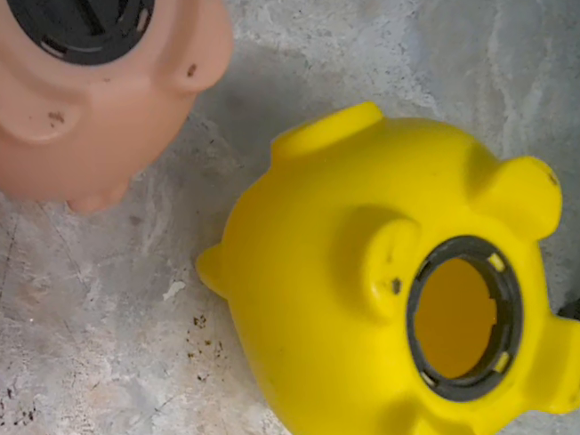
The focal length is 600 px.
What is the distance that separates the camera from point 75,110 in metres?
0.16

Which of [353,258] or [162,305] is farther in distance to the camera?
[162,305]

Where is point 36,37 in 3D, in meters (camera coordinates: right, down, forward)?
(-0.070, -0.047, 0.162)

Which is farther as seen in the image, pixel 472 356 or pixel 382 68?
pixel 382 68

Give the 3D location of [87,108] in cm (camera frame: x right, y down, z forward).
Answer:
(-5.7, -2.9, 16.6)

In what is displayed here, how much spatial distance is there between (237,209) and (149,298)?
0.192 ft

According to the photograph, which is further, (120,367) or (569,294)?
(569,294)

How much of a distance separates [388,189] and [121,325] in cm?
11.8

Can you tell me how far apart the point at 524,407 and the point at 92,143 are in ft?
0.51

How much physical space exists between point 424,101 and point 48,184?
8.05 inches

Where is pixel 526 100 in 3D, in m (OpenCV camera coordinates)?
(0.112, -0.051, 0.358)

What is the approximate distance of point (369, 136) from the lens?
211 mm

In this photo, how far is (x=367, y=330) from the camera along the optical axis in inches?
7.06

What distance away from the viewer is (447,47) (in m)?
0.34

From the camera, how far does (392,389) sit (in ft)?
0.60

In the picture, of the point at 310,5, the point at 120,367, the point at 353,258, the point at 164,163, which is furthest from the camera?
the point at 310,5

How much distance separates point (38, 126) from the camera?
15.4 cm

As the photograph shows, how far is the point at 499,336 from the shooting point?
0.21 m

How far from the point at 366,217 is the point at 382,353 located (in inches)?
1.46

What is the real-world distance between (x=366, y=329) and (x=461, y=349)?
1.68 inches

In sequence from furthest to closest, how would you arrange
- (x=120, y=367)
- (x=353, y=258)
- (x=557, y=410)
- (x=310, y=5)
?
(x=310, y=5), (x=120, y=367), (x=557, y=410), (x=353, y=258)

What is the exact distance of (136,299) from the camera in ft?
0.81

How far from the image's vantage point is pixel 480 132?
1.119ft
